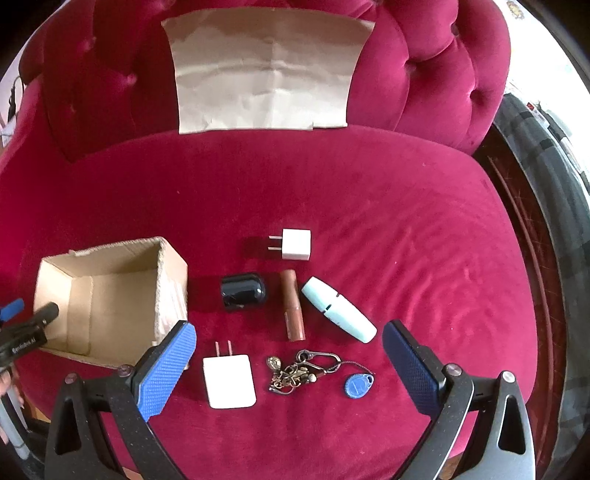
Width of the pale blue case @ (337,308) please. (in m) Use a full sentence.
The width across the pale blue case @ (337,308) works out to 0.026 m.
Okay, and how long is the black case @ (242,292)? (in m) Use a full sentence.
End to end, the black case @ (242,292) spans about 0.042 m.
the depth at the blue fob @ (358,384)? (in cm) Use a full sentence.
The z-distance from the camera to the blue fob @ (358,384) is 20.1 cm.
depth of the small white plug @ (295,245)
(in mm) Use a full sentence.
The distance between the lens and the small white plug @ (295,245) is 233 mm.
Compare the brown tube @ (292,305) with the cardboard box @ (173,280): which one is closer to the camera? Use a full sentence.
Looking at the brown tube @ (292,305) and the cardboard box @ (173,280), what sits nearer the lens is the cardboard box.
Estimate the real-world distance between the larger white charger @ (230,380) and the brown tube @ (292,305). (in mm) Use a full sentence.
Between the larger white charger @ (230,380) and the brown tube @ (292,305), the distance is 95 mm.
